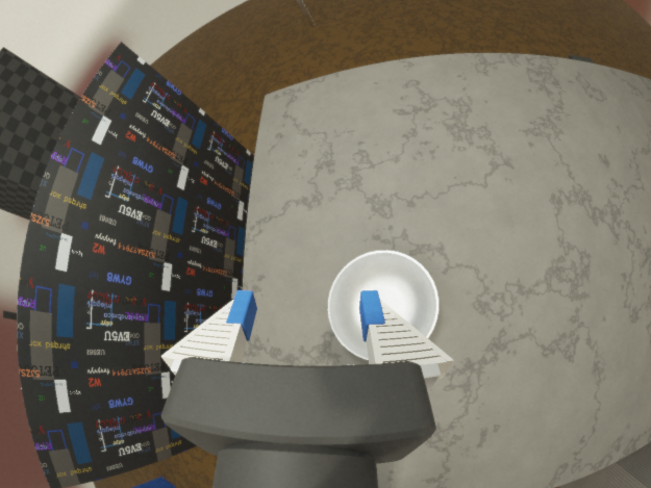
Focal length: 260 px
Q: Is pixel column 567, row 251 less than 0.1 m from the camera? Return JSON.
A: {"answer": false}
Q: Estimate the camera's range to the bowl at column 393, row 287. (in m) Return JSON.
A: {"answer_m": 0.405}
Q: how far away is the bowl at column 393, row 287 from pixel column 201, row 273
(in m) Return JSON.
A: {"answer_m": 0.536}
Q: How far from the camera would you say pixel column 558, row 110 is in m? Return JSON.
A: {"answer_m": 0.350}
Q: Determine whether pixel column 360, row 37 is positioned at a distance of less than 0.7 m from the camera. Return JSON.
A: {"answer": false}
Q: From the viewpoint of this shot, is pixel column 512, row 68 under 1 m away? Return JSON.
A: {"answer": true}
